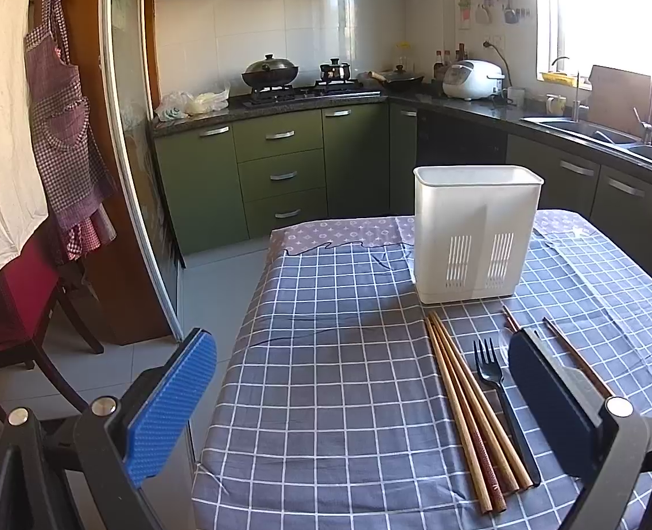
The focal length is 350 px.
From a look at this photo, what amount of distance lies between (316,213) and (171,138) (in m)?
0.916

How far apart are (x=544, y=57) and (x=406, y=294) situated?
1.697 m

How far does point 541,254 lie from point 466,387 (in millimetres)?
306

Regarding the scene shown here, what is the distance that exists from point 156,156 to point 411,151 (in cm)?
132.7

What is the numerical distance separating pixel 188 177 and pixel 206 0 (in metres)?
1.146

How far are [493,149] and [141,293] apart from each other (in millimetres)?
1486

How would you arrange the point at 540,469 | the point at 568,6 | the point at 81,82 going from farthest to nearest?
the point at 568,6 > the point at 81,82 > the point at 540,469

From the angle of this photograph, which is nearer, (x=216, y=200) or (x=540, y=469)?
(x=540, y=469)

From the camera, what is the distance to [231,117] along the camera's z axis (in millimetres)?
1583

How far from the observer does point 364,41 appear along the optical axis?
2.069 m

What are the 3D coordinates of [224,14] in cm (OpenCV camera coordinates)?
(-66.7, -150.3, 170.2)

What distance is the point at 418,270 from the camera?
41.5 cm

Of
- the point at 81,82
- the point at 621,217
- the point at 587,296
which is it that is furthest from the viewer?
the point at 81,82

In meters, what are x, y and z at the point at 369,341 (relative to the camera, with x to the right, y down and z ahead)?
(0.047, 0.085, 0.383)

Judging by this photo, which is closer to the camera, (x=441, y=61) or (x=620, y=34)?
(x=620, y=34)

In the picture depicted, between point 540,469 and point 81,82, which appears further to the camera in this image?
point 81,82

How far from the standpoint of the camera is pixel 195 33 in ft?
5.594

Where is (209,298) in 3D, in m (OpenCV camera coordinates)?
(-0.571, 0.170, 1.660)

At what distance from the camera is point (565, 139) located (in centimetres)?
84.9

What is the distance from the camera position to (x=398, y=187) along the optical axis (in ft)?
6.526

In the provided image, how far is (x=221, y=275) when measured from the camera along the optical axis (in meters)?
1.831

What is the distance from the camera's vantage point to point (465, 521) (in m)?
0.199

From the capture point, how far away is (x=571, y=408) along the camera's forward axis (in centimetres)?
6.5
